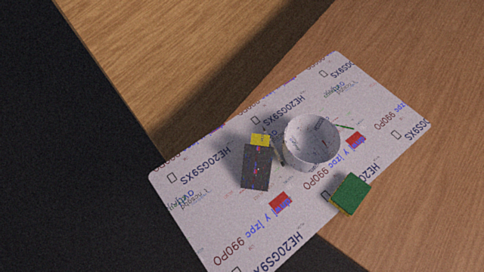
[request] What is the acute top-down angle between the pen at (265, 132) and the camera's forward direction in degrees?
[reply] 22
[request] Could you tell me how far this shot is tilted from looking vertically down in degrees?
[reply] 27
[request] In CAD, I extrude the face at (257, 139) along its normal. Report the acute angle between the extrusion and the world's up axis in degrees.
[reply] 0
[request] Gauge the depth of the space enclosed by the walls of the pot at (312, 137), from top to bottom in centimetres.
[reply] 7
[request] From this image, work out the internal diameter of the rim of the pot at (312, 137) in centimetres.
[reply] 13
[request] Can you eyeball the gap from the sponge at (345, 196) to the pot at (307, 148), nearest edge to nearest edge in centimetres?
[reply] 5
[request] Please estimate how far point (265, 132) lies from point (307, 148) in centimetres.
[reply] 11
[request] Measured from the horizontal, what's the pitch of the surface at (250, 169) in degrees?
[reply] 48
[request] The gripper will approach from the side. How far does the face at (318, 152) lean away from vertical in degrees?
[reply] 90
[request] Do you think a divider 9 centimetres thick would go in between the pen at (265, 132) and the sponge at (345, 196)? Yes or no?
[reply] Yes
